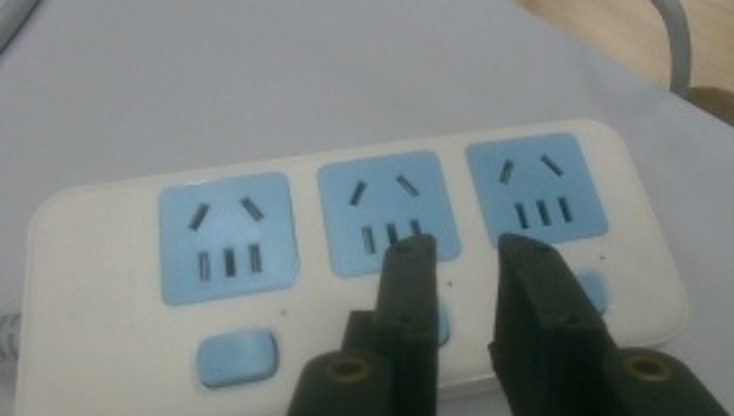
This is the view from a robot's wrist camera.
Input: What is the range offset of pixel (134, 163) behind pixel (65, 196)?
Output: 4.0 cm
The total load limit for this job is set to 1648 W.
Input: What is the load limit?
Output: 1648 W
Input: Find the distance between pixel (650, 163) and the camera.
Output: 19.1 cm
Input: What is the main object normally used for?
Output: Plugging in electrical devices
Input: How much is the distance from the strip located at (304, 283) to pixel (134, 163)?
Output: 8.8 cm
Input: please estimate depth for the strip located at (304, 283)
Output: 14.1 cm
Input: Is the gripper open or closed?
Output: The gripper is open, with a gap between its jaws.
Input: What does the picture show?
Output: A white power strip with three blue socket panels lies on a pale grey surface, with dark gripper jaws in front of it.
